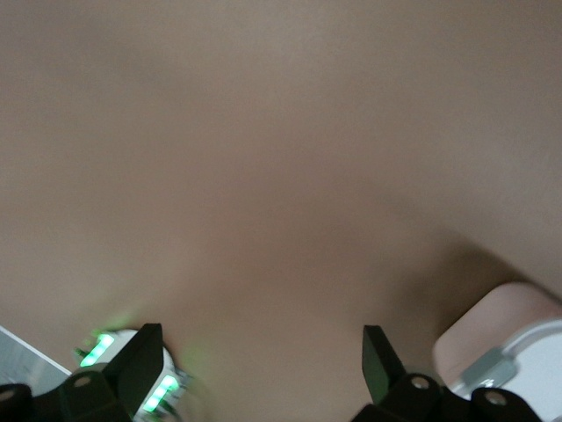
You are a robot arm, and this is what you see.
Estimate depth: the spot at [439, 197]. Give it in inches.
Its depth is about 19.5 inches.
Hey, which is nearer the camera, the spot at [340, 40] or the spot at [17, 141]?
The spot at [340, 40] is the nearer one.
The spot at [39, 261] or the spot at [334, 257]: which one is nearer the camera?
The spot at [334, 257].
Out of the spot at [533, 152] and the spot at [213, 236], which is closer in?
The spot at [533, 152] is closest.
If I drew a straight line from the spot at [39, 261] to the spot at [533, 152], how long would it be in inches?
I'd say 34.4 inches.
